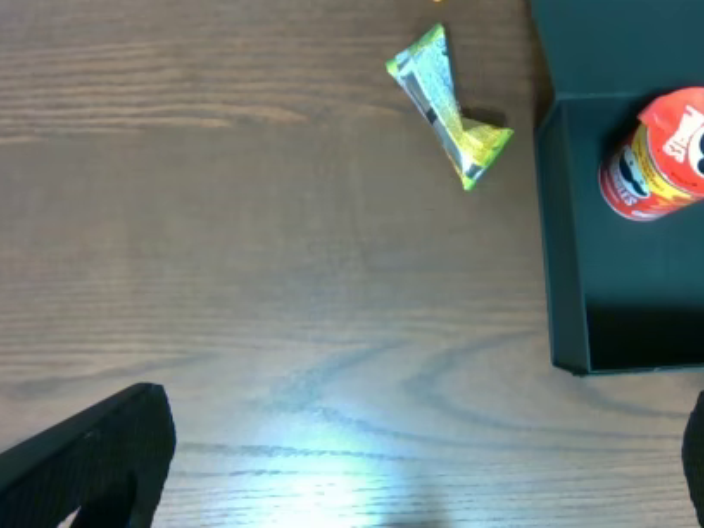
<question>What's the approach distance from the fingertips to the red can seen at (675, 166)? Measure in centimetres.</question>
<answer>25.4 cm</answer>
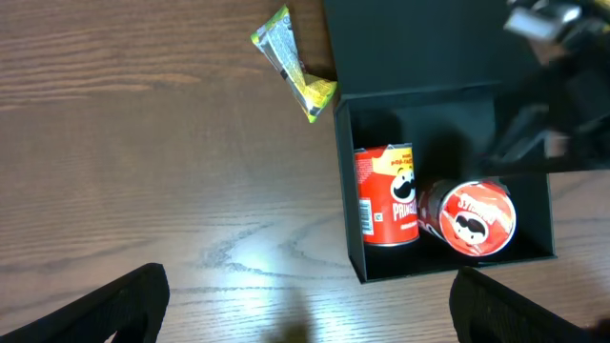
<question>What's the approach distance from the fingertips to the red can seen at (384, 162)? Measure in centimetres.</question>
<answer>21.0 cm</answer>
